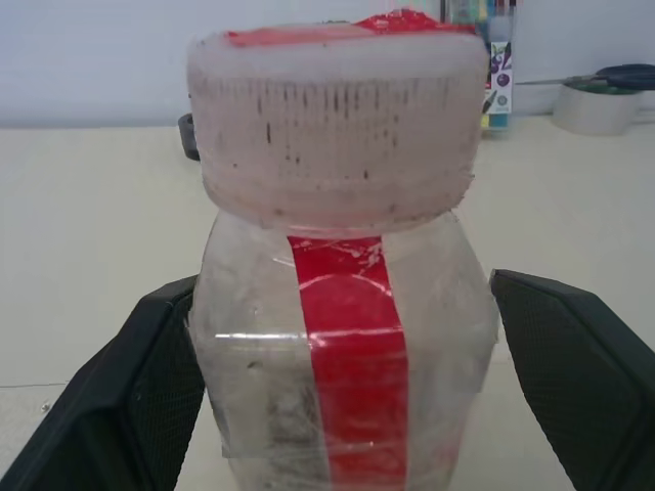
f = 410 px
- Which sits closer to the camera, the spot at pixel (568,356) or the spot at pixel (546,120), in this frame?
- The spot at pixel (568,356)
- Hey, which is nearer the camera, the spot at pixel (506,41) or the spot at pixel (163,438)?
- The spot at pixel (163,438)
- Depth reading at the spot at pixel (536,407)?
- Approximately 3.2 in
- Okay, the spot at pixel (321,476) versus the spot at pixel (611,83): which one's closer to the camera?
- The spot at pixel (321,476)
